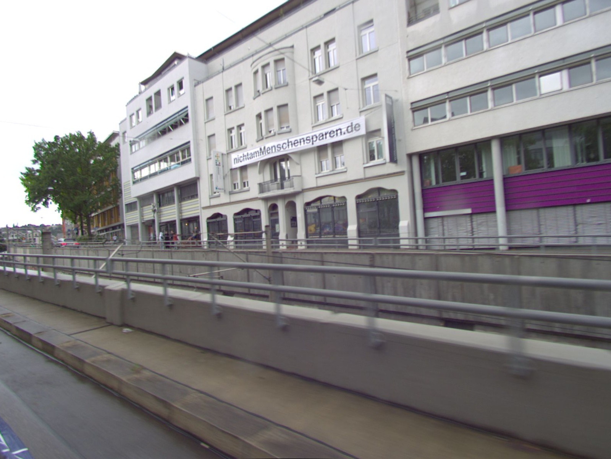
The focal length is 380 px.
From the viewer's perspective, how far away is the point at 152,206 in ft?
141

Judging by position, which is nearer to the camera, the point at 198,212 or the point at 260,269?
the point at 260,269

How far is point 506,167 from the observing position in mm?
21042

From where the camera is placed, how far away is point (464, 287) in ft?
33.8

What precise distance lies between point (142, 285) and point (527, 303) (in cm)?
1939

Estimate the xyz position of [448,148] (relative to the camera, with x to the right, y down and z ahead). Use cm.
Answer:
(833, -458, 2259)

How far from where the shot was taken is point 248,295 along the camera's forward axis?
1579 cm

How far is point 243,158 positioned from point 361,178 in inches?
443

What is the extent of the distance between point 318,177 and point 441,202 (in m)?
8.61

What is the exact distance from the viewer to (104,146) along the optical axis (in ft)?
246

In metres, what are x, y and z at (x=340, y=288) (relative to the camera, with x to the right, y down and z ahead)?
(1.15, 1.91, 12.83)

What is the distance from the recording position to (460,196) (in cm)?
2214

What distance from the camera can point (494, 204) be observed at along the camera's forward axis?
21.0 metres

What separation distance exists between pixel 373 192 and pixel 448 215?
4.89 m

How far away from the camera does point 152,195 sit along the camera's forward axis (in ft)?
145

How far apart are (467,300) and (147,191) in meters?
40.0

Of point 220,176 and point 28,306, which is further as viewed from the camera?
point 220,176

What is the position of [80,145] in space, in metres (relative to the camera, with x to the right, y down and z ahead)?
(-33.94, -12.20, 55.98)

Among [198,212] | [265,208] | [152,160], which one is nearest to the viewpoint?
[265,208]

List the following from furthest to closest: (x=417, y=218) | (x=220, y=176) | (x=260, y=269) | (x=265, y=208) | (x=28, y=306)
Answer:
(x=220, y=176), (x=265, y=208), (x=417, y=218), (x=260, y=269), (x=28, y=306)

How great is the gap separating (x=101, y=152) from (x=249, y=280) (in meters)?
58.0

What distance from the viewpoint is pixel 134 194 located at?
45432 mm

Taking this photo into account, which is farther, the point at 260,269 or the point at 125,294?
the point at 125,294
